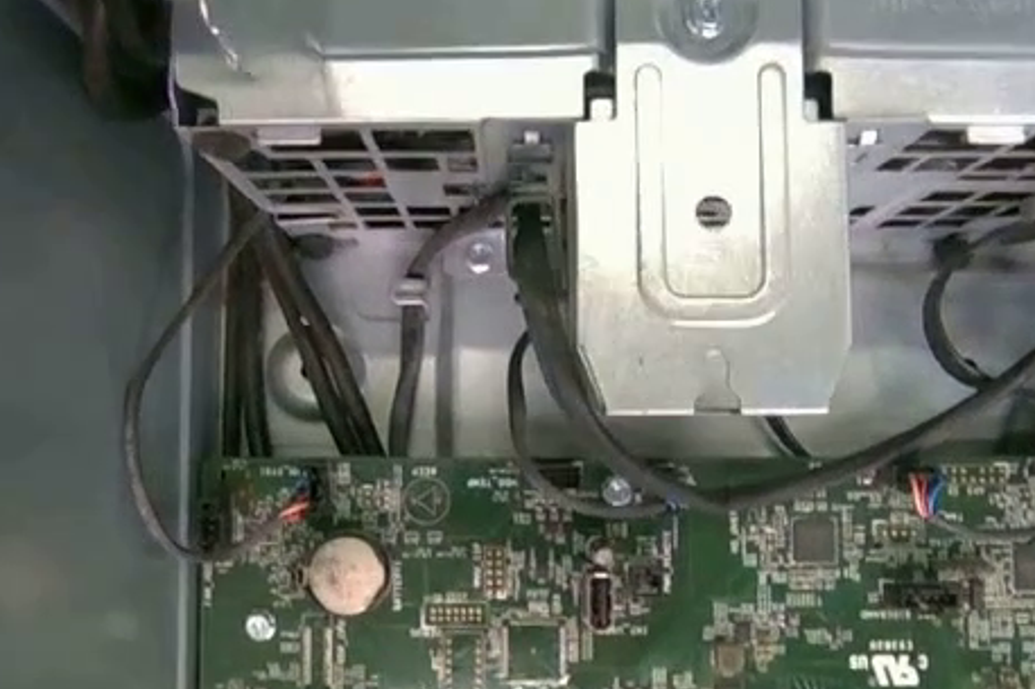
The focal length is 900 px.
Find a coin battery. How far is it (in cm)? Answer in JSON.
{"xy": [340, 574], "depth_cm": 23.1}
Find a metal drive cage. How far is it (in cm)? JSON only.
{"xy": [708, 197], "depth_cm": 15.8}
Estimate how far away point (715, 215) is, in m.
0.160
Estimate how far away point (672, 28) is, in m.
0.160
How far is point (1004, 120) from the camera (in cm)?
16.2
